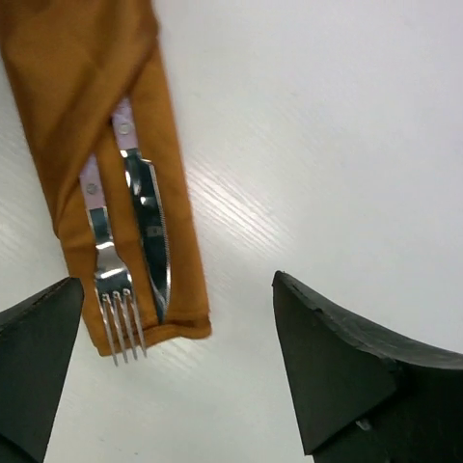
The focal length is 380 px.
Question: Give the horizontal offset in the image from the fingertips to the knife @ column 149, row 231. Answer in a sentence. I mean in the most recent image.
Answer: Taken left-right from the claw, the knife @ column 149, row 231 is located 2.0cm left.

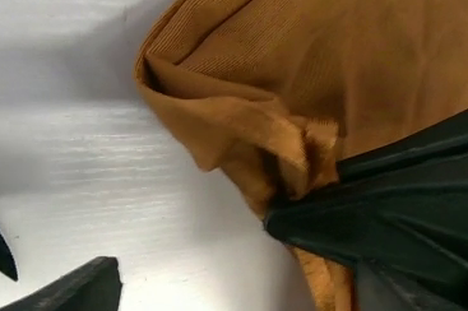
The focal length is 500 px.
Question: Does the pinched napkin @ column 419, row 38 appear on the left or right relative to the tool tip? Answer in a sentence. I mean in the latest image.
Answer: Relative to the gripper, the pinched napkin @ column 419, row 38 is on the right.

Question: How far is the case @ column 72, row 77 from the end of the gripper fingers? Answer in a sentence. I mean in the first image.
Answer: Measured from the fingertips, the case @ column 72, row 77 is 14.2cm away.

